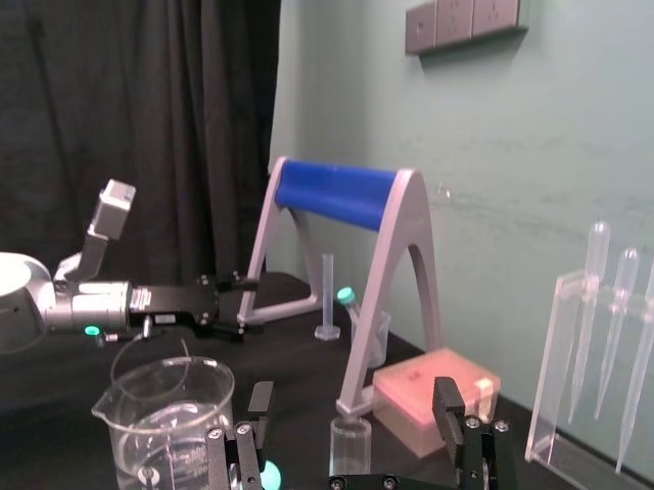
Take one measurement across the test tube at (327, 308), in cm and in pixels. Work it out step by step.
Real span ~ 13.6 cm
Opposite edges: (327, 254), (327, 340)
Apparent span = 340 - 254 = 86 px
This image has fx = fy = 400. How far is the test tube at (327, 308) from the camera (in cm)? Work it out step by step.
Distance from the camera = focal length * real span / apparent span = 400 * 13.6 / 86 = 63.3 cm
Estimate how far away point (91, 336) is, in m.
0.63
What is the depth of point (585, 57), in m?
0.60
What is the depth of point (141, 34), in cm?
108.3
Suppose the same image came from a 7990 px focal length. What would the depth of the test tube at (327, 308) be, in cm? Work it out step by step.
Distance from the camera = focal length * real span / apparent span = 7990 * 13.6 / 86 = 1263.5 cm
